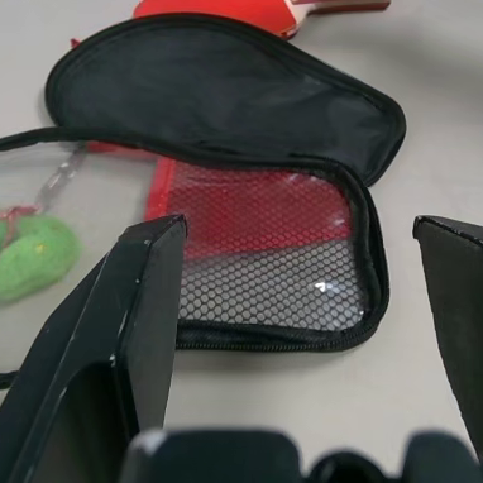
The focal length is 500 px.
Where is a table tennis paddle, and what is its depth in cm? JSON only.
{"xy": [257, 0], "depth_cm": 46.9}
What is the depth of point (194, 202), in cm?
26.7
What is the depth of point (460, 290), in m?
0.08
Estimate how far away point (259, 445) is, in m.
0.05
